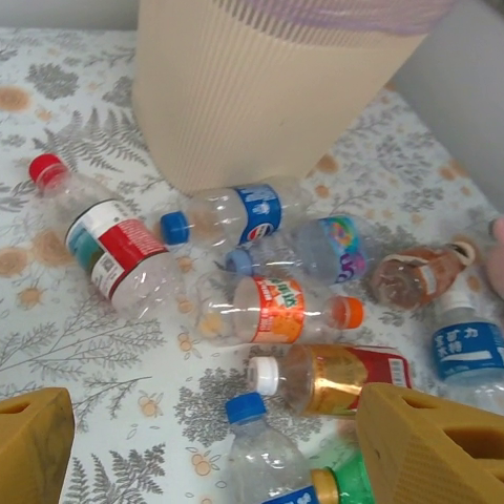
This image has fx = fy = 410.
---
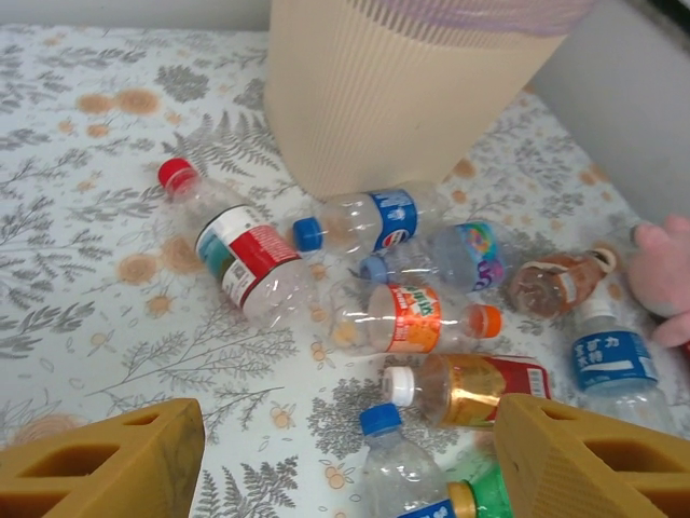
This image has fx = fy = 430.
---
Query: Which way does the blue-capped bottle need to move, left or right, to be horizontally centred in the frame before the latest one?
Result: left
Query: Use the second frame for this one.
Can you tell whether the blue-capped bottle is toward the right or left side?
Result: right
